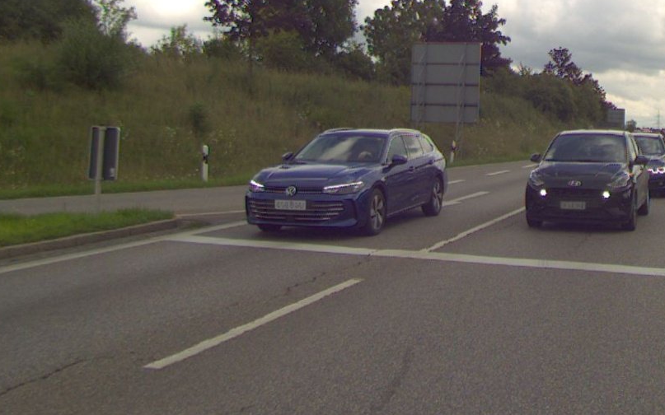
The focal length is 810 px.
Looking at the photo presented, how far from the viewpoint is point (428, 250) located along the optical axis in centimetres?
954

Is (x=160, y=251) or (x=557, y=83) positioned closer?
(x=160, y=251)

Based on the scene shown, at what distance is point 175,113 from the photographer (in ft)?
94.9

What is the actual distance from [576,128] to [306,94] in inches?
1755

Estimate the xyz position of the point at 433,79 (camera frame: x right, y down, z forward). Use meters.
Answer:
(5.11, -6.23, 40.68)

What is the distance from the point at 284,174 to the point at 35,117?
16.7 metres

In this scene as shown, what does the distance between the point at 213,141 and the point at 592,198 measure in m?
18.8

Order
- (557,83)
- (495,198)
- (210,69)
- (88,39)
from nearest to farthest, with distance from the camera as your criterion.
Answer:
(495,198) < (88,39) < (210,69) < (557,83)

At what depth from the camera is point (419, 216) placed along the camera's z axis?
42.7 ft

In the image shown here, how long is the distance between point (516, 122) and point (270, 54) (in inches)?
728

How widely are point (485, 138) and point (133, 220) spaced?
1430 inches

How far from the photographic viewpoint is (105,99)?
27.9 m

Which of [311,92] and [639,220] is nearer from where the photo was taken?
[639,220]

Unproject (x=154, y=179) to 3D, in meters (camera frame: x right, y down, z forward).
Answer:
(-4.41, -0.74, 21.75)

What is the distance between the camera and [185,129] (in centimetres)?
2834

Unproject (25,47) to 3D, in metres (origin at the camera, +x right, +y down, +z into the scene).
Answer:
(-10.75, -5.57, 30.79)

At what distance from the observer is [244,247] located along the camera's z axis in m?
9.98

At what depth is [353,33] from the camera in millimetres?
53970

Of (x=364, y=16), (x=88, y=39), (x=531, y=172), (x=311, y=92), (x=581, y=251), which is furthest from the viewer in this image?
(x=364, y=16)

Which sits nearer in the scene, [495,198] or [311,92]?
[495,198]

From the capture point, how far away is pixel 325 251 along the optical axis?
9.72 metres

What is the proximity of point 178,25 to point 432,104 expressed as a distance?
1349 centimetres

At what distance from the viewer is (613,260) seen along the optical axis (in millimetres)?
8681
